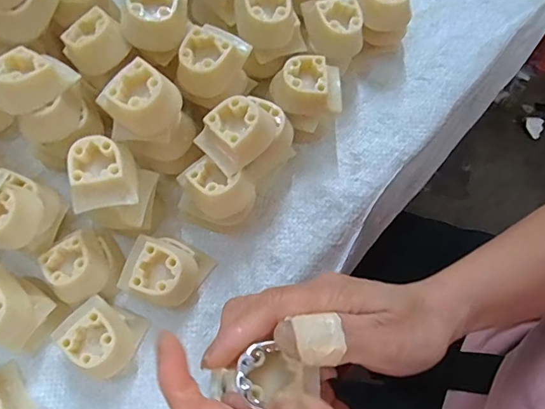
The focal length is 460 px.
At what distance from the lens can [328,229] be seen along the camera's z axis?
325 mm

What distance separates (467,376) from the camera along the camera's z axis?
35.4 cm

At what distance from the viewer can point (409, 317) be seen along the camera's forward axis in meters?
0.21

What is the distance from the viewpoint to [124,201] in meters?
0.28

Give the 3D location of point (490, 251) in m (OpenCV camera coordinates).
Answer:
(0.128, 0.028, 0.265)

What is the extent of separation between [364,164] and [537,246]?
0.420 feet

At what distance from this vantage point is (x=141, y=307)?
301 mm

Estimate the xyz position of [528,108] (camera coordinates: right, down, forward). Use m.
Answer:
(0.645, -0.234, 1.192)

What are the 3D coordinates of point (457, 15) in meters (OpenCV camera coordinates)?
(0.149, -0.148, 0.392)

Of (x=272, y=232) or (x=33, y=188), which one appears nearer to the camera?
(x=33, y=188)

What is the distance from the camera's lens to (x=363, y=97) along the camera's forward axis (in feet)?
1.20

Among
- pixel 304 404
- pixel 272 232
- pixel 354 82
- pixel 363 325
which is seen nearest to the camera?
pixel 304 404

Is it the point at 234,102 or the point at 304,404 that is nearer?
the point at 304,404

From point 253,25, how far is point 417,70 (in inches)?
5.31

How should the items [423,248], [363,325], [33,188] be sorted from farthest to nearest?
[423,248] → [33,188] → [363,325]

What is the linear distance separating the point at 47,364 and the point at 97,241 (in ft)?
0.28

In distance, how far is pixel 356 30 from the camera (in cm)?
33.2

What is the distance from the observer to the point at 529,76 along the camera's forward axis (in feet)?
3.98

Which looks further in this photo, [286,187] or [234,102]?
[286,187]

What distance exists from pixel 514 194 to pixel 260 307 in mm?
1082

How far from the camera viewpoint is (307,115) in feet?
1.06

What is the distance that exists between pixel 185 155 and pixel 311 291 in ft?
0.48

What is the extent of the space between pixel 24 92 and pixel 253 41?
0.15 metres
